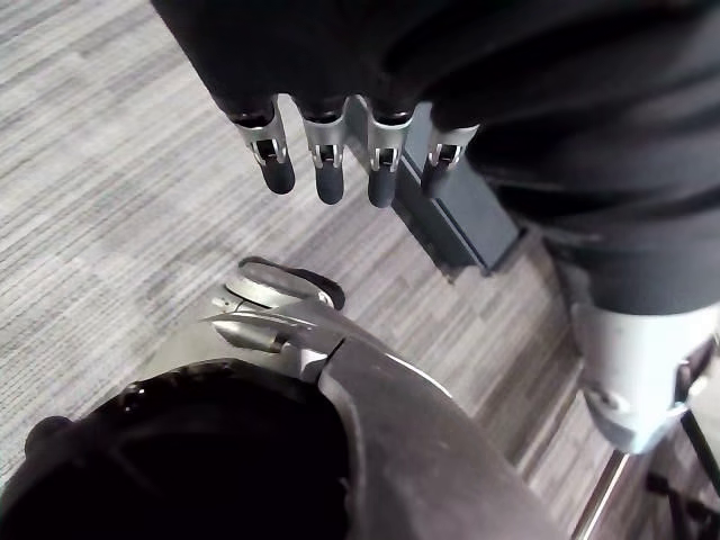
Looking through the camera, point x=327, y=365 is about 6.2 inches away.
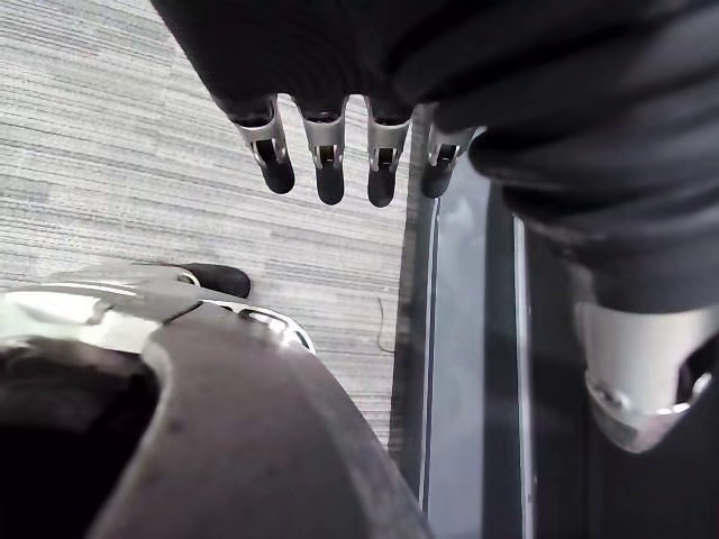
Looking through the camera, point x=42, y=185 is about 19.5 inches away.
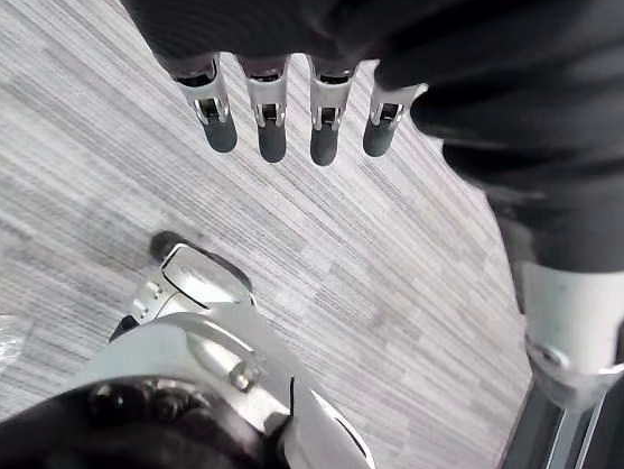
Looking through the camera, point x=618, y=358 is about 3.7 inches away.
